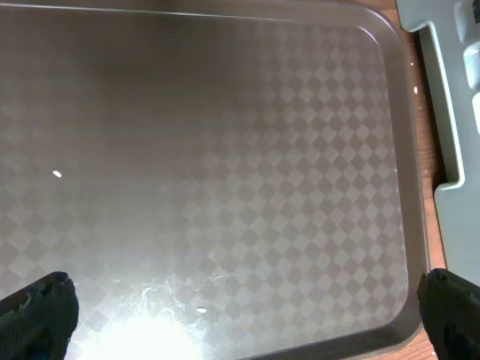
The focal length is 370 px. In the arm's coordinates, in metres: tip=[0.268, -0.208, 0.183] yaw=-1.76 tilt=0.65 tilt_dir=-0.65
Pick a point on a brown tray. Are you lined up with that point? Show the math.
Brown tray: at (146, 140)
Going straight down, the gripper lands at: (161, 233)
Error right in the image: about -0.013 m
Error up in the image: about 0.069 m
Image right, in the arm's axes = (cos(yaw), sin(yaw)) = (cos(-1.76), sin(-1.76)) = (-0.188, -0.982)
Image up, in the arm's axes = (-sin(yaw), cos(yaw)) = (0.982, -0.188)
Move = error right * image right + error up * image up = -0.013 * (-0.188, -0.982) + 0.069 * (0.982, -0.188) = (0.070, 0.000) m
New position = tip + move = (0.268, -0.208) + (0.070, 0.000) = (0.338, -0.208) m
Distance to move = sqrt(0.070^2 + 0.000^2) = 0.070 m
Lined up (within 0.02 m)? 0.070 >= 0.02, so no
